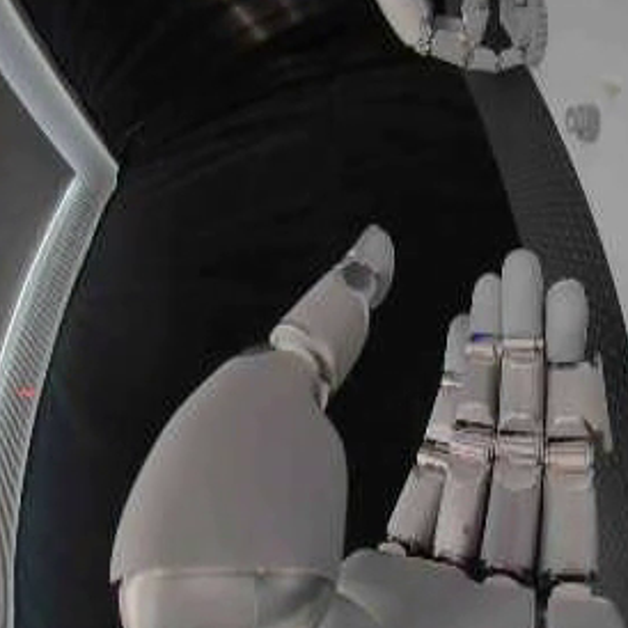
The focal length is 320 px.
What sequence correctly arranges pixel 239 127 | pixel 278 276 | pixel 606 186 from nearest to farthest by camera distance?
1. pixel 606 186
2. pixel 278 276
3. pixel 239 127

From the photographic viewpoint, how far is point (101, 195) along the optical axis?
1.695 m

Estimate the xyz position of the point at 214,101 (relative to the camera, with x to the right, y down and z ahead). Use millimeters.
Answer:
(-575, -949, 1611)

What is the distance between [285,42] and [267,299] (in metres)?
1.094

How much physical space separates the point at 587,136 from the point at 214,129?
177.2 centimetres

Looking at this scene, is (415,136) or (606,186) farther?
(415,136)

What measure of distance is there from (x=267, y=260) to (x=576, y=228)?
91.1 cm

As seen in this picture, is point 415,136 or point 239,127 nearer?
point 415,136

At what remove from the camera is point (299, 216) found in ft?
3.504

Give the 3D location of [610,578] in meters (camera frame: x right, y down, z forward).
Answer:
(0.226, 0.159, 0.130)

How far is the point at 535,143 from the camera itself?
0.910ft

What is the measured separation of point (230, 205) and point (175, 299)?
365 mm

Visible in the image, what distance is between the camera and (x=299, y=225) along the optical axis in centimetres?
104.9

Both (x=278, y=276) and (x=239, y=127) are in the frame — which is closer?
(x=278, y=276)

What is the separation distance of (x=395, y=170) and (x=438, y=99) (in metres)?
0.383

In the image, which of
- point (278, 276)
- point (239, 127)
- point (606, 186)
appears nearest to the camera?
point (606, 186)

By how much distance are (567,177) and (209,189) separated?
1.376 meters

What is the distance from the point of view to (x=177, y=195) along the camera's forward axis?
1.446m

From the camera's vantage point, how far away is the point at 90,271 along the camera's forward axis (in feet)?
4.981

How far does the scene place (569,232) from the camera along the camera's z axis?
0.737 ft

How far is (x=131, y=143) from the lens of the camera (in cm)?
174.3

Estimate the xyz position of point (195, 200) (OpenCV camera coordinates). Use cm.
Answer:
(-53.4, -41.4, 136.0)

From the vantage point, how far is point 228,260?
1106 millimetres
